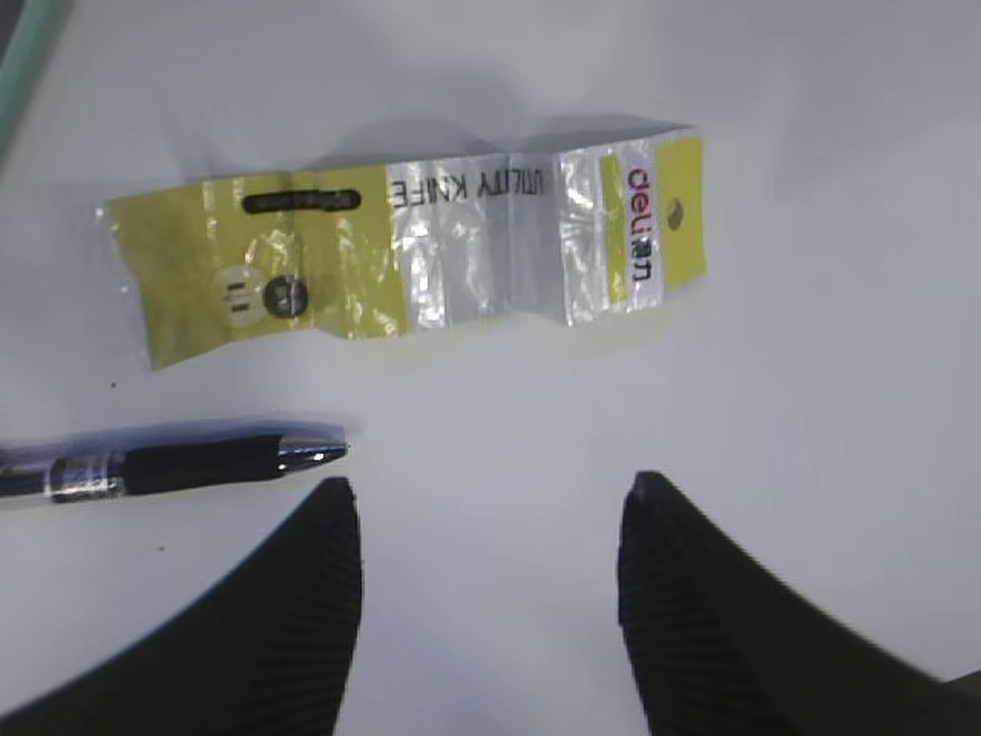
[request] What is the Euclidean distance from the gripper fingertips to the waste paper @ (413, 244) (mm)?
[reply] Right now, the waste paper @ (413, 244) is 70 millimetres from the gripper tips.
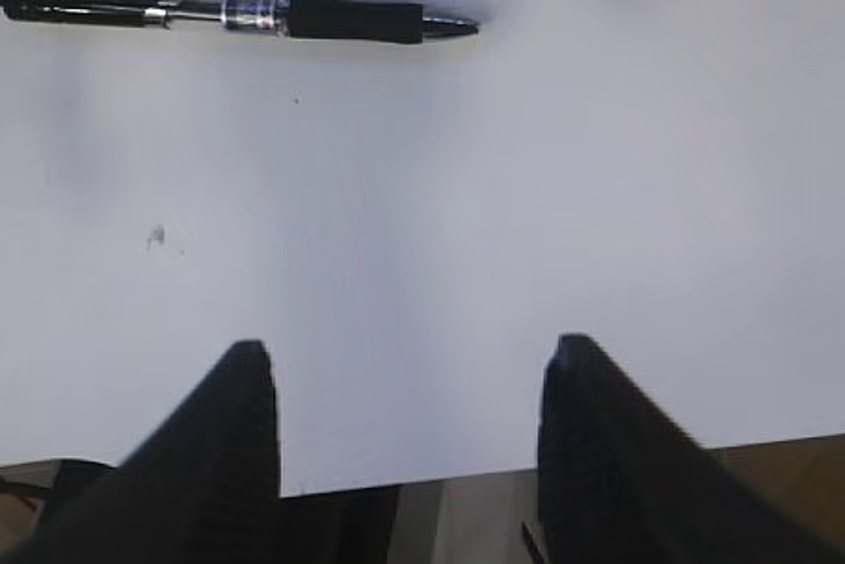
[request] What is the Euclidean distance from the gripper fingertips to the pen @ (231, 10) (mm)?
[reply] Right now, the pen @ (231, 10) is 164 millimetres from the gripper tips.
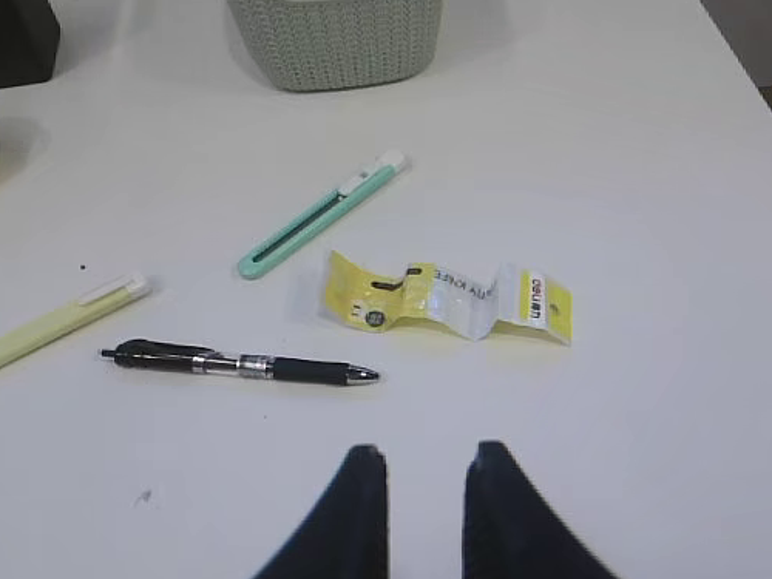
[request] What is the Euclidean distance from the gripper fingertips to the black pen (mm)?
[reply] Right now, the black pen is 280 millimetres from the gripper tips.
